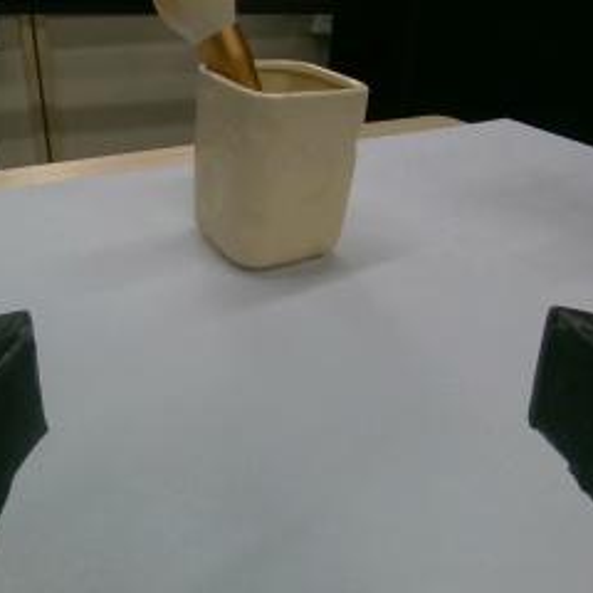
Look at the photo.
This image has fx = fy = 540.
What is the maximum extent of the beige cup in meters? Tell me briefly.
Answer: It comes to about 0.135 m.
Set the gripper width for the beige cup: how wide is it in meters? Tell me briefly.
Answer: roughly 0.094 m
Along the viewing direction, how far away is the makeup brush at (231, 48) in meters? Tell me briefly.
Answer: Looks like 0.301 m.
